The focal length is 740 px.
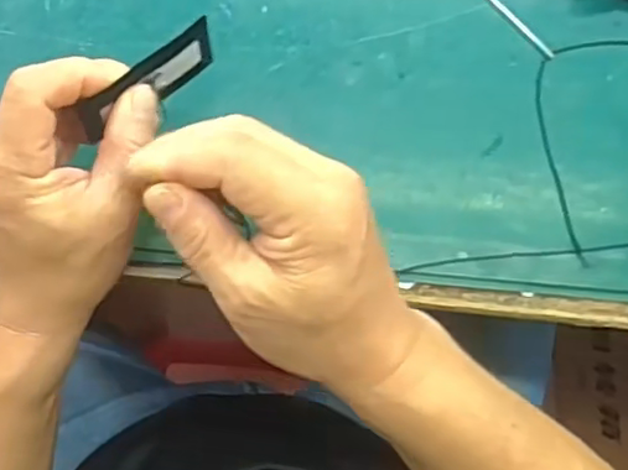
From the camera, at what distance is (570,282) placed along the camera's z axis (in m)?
0.410

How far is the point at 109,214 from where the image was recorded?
0.313 meters

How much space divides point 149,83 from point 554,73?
0.217 metres

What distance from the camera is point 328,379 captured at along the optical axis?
0.310 metres

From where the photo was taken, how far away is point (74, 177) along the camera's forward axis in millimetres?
314

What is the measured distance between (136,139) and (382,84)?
0.148 meters

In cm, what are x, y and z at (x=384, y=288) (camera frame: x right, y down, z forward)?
(2.6, 2.1, 31.0)

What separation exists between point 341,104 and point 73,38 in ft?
0.498

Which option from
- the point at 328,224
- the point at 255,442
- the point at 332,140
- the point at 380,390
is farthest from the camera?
the point at 255,442

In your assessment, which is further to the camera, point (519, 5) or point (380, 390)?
point (519, 5)

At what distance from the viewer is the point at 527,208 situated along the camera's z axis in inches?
16.14

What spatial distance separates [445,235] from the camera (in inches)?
15.87

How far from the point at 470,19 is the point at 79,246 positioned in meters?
0.242

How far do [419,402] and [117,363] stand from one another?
35.5 cm

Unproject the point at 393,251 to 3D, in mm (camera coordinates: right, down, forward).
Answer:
(38, 8, 399)

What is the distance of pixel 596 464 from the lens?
35.3 centimetres

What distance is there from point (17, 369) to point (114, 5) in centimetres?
20.4

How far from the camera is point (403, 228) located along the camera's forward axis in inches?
15.79

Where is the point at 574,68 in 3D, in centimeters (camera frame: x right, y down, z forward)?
(13.0, -8.7, 41.7)

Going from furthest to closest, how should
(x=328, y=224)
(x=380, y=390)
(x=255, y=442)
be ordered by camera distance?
1. (x=255, y=442)
2. (x=380, y=390)
3. (x=328, y=224)

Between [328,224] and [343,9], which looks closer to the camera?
[328,224]

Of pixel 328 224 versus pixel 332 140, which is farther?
pixel 332 140

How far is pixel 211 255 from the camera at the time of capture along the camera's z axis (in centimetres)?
28.7
